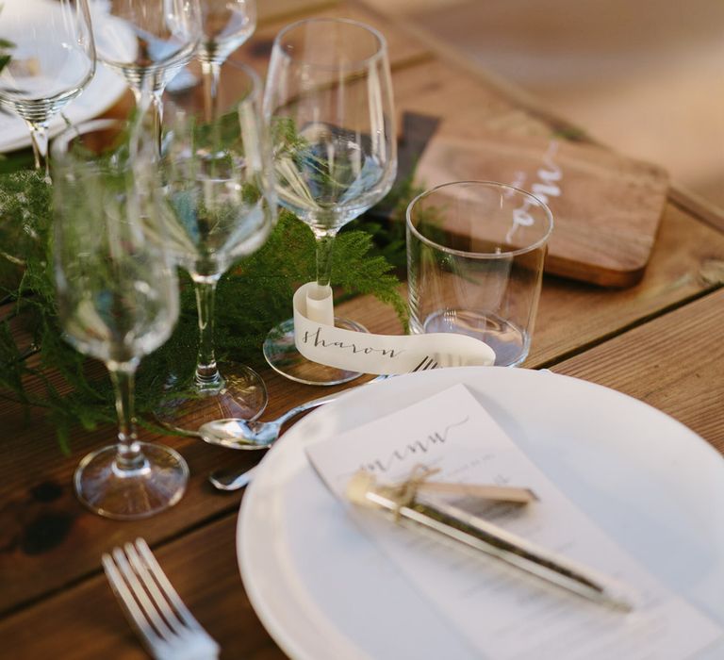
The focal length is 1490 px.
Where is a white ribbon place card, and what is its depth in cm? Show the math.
Location: (373, 346)
Edges: (294, 325), (492, 363)
Size in pixels = sqrt((492 - 294)**2 + (363 - 325)**2) = 202 px
Physical size ~ 10.7 cm
Distance from the camera = focal length * physical size / size in pixels = 1490 * 10.7 / 202 = 78.9 cm
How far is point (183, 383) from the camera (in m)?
0.788
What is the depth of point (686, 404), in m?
0.798
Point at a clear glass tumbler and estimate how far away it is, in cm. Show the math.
Location: (478, 264)
Edges: (467, 181), (497, 364)
Size in pixels = sqrt((497 - 467)**2 + (364 - 181)**2) = 185 px
Physical size ~ 10.1 cm
Distance from the camera = focal length * physical size / size in pixels = 1490 * 10.1 / 185 = 81.3 cm
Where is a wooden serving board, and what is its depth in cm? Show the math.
Location: (572, 194)
Edges: (433, 138), (655, 238)
Size in pixels = sqrt((655 - 433)**2 + (238 - 138)**2) = 243 px
Physical size ~ 16.0 cm
Distance from the camera = focal length * physical size / size in pixels = 1490 * 16.0 / 243 = 98.1 cm
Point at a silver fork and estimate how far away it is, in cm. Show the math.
Location: (156, 605)
Edges: (113, 549), (196, 659)
Size in pixels = sqrt((196 - 113)**2 + (659 - 549)**2) = 138 px
Physical size ~ 6.1 cm
Distance from the camera = focal length * physical size / size in pixels = 1490 * 6.1 / 138 = 65.9 cm
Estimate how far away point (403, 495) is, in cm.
68.9
